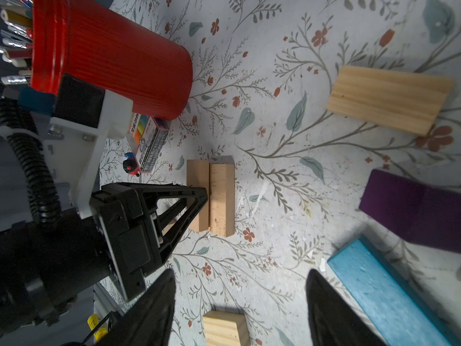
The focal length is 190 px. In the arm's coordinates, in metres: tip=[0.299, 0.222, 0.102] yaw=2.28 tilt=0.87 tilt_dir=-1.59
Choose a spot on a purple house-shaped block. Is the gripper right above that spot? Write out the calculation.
Purple house-shaped block: at (426, 211)
Spot straight below the gripper: (311, 238)
Gap right in the image ≈ 0.071 m
Gap up in the image ≈ 0.030 m
Image right, in the arm's axes = (cos(yaw), sin(yaw)) = (cos(2.28), sin(2.28)) = (-0.651, 0.759)
Image up, in the arm's axes = (-sin(yaw), cos(yaw)) = (-0.759, -0.651)
Move = gap right × image right + gap up × image up = 0.071 × (-0.651, 0.759) + 0.030 × (-0.759, -0.651) = (-0.069, 0.034) m
Goal = tip + move = (0.299, 0.222) + (-0.069, 0.034) = (0.230, 0.256) m
Distance to move = √((-0.069)² + 0.034²) = 0.077 m
Lined up (within 0.02 m)? 0.077 ≥ 0.02, so no
